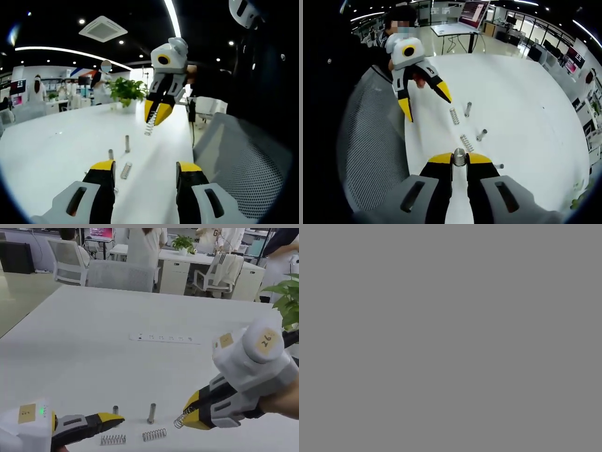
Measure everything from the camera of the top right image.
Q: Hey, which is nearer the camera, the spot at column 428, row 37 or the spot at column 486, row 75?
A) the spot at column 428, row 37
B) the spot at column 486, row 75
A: B)
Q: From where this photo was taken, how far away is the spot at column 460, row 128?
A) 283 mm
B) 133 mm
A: A)
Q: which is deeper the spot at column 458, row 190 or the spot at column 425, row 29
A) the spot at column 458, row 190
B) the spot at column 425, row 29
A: B)
